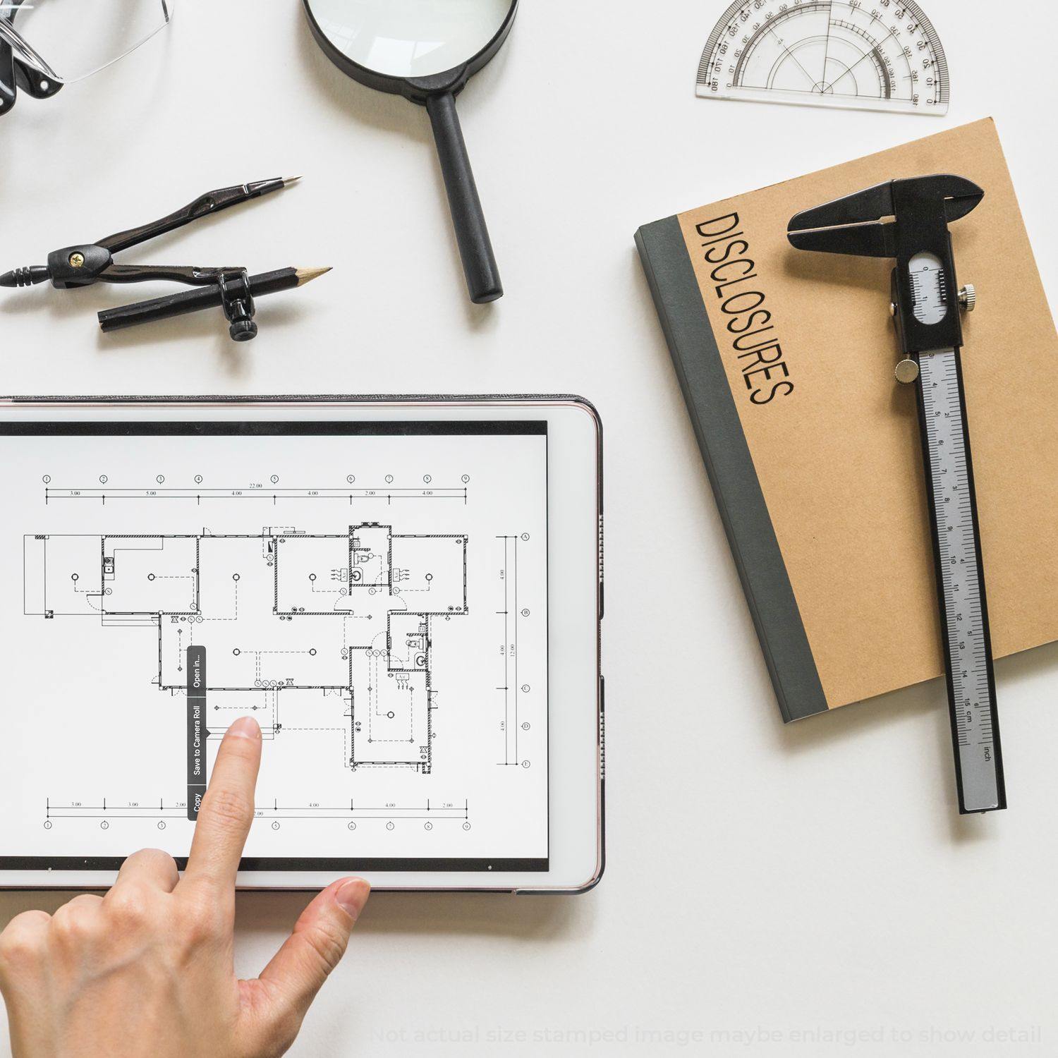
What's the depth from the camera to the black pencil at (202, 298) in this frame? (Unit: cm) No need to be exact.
Approx. 44 cm.
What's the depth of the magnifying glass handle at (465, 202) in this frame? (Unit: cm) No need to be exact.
Approx. 44 cm.
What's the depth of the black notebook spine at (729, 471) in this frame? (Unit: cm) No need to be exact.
Approx. 45 cm.
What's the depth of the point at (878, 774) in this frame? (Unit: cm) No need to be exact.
Approx. 45 cm.
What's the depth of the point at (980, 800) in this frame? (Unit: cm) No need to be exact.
Approx. 45 cm.
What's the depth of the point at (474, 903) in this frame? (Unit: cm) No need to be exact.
Approx. 45 cm.
